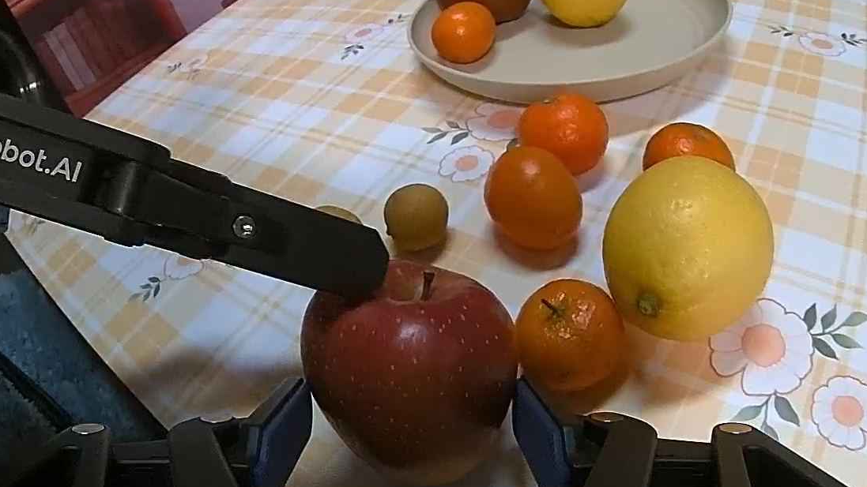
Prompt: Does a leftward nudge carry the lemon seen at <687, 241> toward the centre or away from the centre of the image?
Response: toward the centre

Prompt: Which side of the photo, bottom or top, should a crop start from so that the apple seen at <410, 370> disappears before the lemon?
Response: bottom

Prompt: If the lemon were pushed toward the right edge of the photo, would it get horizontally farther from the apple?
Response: yes

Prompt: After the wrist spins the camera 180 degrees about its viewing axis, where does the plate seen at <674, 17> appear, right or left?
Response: left

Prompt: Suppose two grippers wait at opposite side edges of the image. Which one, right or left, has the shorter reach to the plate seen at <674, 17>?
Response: right

